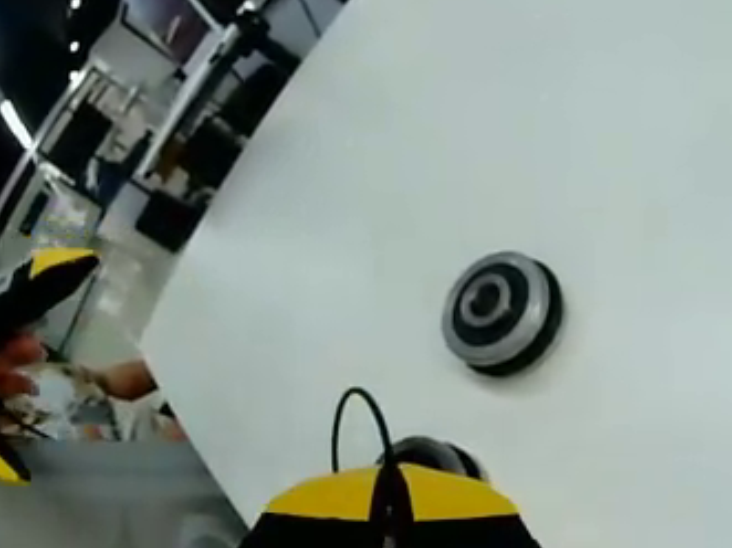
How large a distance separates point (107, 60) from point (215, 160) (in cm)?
201.6

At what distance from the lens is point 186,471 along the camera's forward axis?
314 millimetres

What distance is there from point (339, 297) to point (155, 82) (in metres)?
4.176

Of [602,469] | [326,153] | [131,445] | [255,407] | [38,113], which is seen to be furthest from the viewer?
[38,113]

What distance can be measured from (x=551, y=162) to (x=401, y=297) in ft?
0.313

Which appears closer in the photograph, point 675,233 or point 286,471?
point 675,233

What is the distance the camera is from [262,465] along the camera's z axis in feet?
0.786

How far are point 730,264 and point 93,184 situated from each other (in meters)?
3.331

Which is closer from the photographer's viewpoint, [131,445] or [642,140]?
[642,140]

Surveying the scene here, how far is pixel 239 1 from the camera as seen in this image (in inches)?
78.21

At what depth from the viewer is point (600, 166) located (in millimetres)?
172

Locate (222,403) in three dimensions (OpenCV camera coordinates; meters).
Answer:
(-0.099, 0.090, 0.304)

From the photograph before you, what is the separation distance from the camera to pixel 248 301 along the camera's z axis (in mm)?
350

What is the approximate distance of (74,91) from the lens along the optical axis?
330.4 centimetres

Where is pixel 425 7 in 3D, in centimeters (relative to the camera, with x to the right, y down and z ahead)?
(5.7, -26.0, 40.2)

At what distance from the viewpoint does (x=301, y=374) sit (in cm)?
25.4

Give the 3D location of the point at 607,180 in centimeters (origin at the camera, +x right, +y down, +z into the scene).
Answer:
(9.7, -3.6, 16.7)

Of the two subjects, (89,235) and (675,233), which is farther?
(89,235)

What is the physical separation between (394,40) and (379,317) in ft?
0.999

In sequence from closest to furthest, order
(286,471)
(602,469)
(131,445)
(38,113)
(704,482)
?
1. (704,482)
2. (602,469)
3. (286,471)
4. (131,445)
5. (38,113)

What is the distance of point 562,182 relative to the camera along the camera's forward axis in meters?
0.184

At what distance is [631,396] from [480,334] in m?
0.055

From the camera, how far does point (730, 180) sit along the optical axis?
0.407ft
